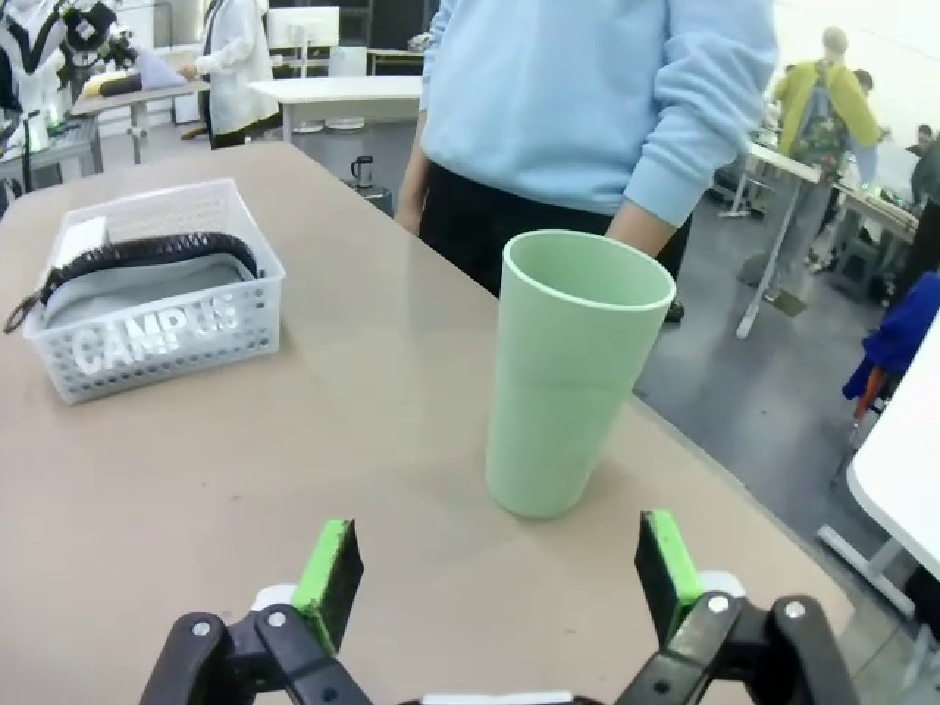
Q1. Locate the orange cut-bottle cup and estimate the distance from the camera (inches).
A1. I can't find the orange cut-bottle cup in this picture.

